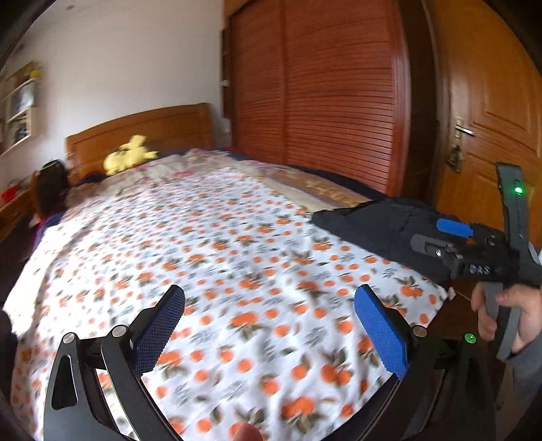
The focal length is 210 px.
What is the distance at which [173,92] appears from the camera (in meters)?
1.572

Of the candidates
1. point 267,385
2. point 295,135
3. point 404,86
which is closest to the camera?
point 267,385

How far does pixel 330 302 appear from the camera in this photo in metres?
0.323

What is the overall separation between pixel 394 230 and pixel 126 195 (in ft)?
4.223

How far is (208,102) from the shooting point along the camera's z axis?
6.003 feet

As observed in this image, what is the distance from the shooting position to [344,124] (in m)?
0.804

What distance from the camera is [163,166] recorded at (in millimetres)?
1399

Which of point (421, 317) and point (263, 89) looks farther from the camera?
point (263, 89)

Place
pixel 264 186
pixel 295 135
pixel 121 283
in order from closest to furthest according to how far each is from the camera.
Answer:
pixel 121 283 → pixel 264 186 → pixel 295 135

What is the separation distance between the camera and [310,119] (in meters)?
0.955

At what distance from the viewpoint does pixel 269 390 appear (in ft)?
0.682

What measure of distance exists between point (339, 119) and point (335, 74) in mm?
225

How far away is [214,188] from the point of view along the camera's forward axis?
94.9 cm

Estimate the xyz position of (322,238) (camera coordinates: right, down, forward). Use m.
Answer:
(0.137, 0.027, 0.524)

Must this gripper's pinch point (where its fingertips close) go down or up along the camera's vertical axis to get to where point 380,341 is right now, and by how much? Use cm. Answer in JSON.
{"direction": "down", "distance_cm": 1.7}

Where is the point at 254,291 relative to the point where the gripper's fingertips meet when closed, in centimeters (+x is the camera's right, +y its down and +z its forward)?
(-2.9, 8.8, 26.1)

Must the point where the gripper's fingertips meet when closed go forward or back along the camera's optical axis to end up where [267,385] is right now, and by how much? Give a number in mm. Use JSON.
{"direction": "forward", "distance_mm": 84}

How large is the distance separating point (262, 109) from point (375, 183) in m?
0.957

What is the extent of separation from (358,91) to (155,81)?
6.106ft

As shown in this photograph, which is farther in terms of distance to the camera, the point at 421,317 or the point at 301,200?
the point at 301,200

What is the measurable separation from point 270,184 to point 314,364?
70.9 cm

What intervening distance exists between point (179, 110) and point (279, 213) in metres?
1.727

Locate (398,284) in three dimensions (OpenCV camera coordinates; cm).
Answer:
(23.8, 10.4, 32.3)

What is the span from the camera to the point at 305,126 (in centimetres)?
100.3

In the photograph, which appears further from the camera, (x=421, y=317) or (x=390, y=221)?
(x=390, y=221)

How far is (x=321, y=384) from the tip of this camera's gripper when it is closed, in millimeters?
197

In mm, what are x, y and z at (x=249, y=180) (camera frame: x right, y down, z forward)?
(-91, -212, 907)
